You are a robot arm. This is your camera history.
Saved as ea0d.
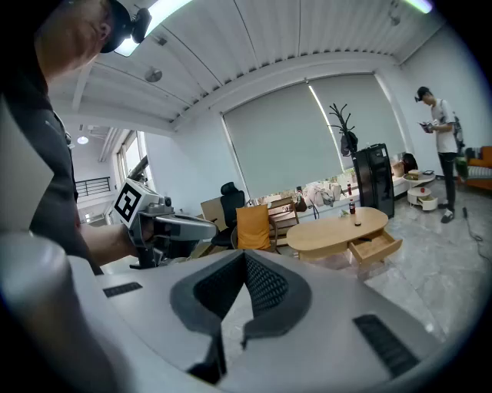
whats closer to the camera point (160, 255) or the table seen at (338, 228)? point (160, 255)
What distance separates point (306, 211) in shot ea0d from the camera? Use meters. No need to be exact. roughly 1.7 meters
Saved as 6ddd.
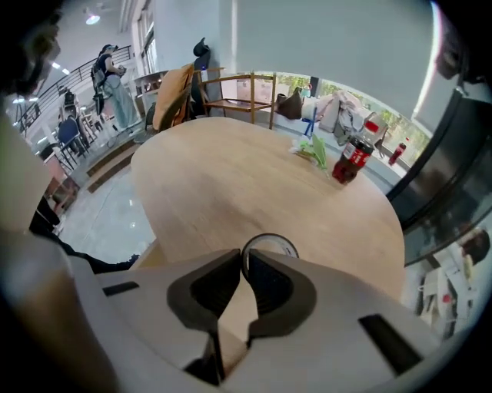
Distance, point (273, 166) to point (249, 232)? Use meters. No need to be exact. roughly 0.2 meters
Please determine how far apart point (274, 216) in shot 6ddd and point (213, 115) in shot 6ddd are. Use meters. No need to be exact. roughly 1.6 meters
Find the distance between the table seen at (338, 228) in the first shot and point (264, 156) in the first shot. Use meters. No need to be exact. roughly 1.6 meters
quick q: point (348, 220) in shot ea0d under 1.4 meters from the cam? yes
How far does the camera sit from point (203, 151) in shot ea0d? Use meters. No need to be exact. roughly 2.1 meters
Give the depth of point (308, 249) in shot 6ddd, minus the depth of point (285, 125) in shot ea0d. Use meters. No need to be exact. -1.6 meters
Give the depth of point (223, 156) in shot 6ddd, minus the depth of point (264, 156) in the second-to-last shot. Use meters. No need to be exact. -1.7 meters
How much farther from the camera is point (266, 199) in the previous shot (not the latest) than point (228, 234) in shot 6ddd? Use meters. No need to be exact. 2.2 meters
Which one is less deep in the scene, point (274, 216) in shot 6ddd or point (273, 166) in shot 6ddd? point (274, 216) in shot 6ddd
